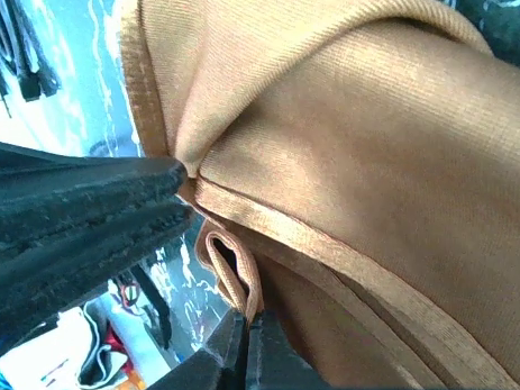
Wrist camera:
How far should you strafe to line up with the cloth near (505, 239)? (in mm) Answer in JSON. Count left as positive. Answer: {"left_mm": -46}
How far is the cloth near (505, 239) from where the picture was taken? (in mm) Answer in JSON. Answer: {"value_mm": 81}
